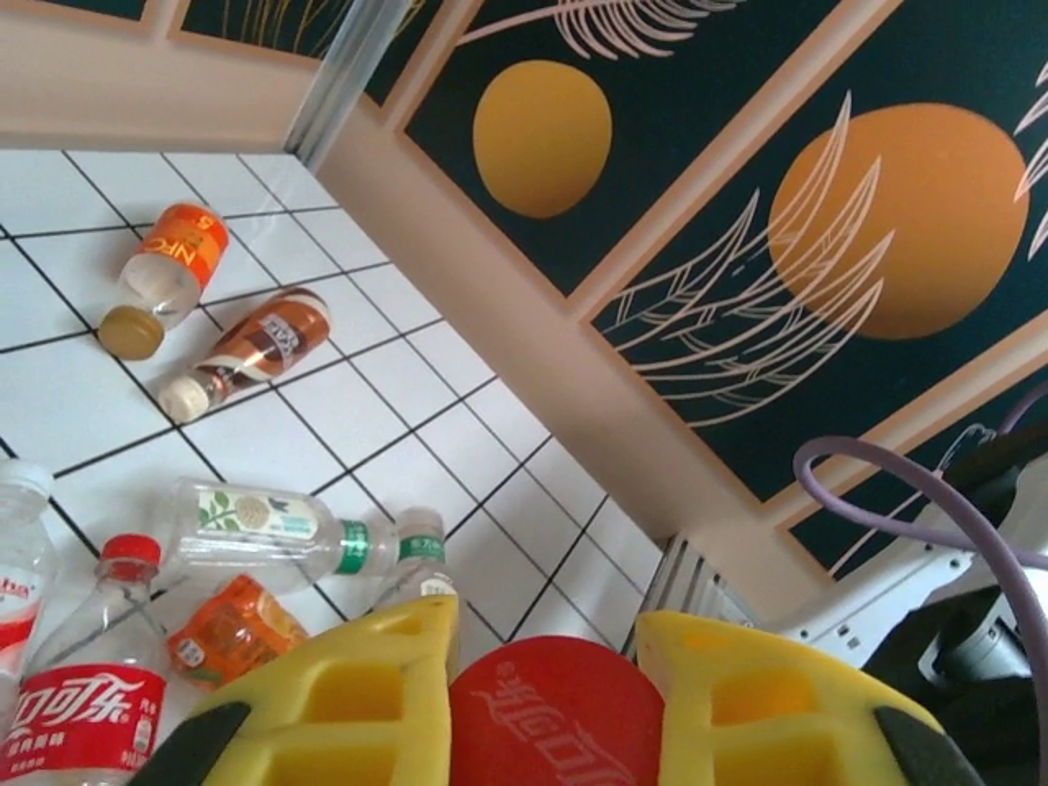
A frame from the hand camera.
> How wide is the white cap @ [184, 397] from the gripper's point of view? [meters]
0.032
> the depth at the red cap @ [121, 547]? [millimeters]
364
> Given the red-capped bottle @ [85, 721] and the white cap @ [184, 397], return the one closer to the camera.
red-capped bottle
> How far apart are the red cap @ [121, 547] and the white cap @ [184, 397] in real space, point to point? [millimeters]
138
